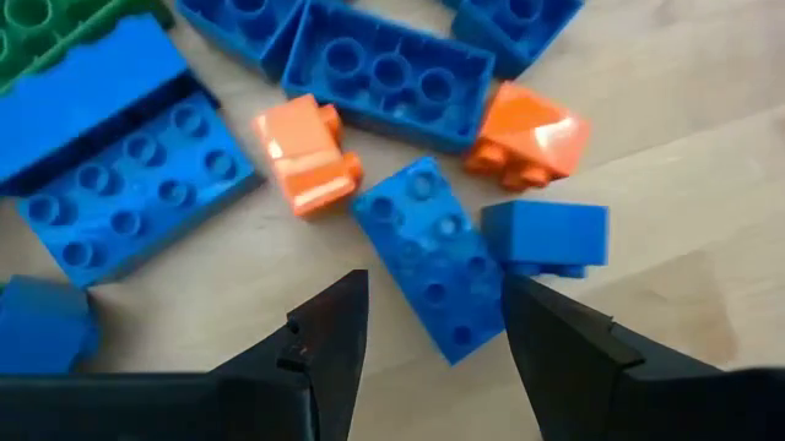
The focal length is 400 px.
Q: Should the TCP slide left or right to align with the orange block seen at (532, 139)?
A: right
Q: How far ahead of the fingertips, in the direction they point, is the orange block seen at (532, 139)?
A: 3.1cm
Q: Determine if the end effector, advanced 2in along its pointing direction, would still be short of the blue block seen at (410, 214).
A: nope
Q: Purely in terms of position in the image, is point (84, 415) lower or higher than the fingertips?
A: lower
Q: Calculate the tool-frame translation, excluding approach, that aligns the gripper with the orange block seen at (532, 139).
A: 3.3cm right / 3.8cm up
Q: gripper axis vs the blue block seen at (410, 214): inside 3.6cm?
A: yep
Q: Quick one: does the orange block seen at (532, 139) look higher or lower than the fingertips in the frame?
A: higher
